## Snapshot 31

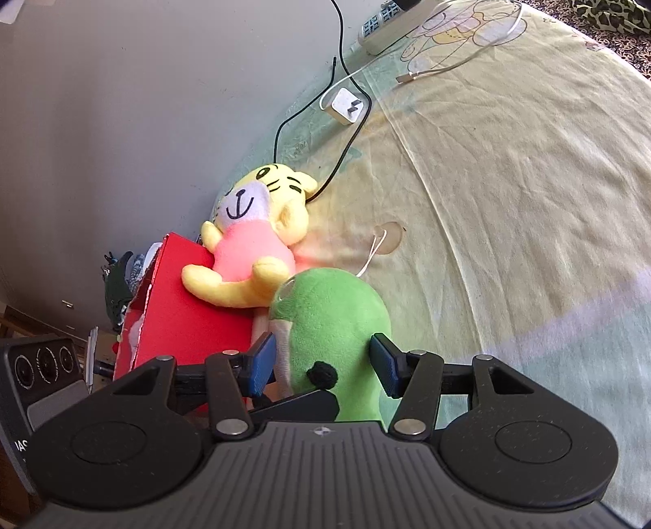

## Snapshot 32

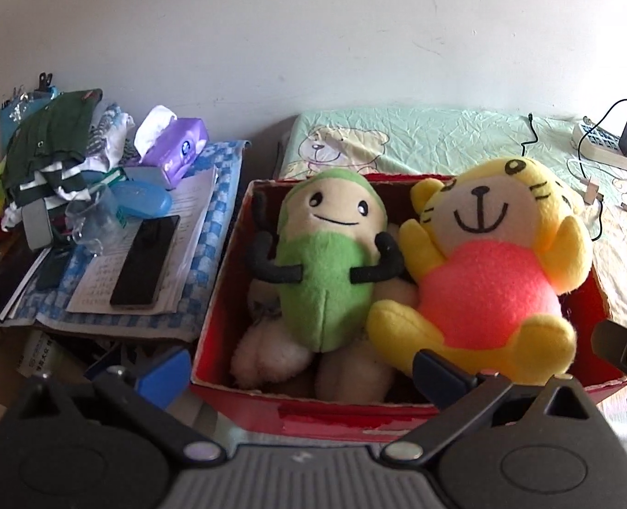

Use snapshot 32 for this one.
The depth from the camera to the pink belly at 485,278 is 6.8 in.
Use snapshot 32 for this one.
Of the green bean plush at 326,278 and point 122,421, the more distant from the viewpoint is the green bean plush at 326,278.
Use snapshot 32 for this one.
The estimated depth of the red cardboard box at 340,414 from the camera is 6.7 in.
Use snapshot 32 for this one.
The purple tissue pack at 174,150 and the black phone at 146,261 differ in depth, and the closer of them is the black phone.
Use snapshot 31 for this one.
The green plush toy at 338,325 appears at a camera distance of 5.3 in.
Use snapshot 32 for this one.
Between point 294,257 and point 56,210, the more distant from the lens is point 56,210.
